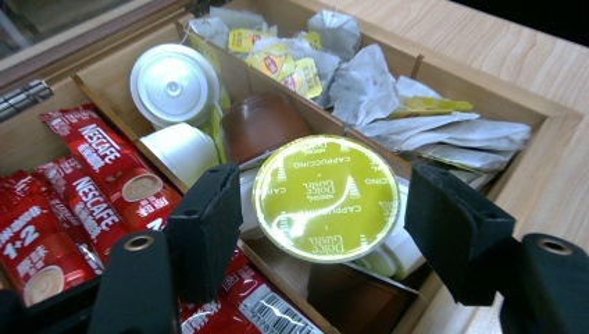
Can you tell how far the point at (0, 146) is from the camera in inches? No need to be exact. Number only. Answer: 6
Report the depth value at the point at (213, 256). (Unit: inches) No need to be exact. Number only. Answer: 3
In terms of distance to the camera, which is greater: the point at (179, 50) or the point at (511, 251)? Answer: point at (179, 50)
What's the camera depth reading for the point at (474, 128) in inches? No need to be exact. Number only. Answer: 5
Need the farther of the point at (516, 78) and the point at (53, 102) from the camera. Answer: point at (516, 78)
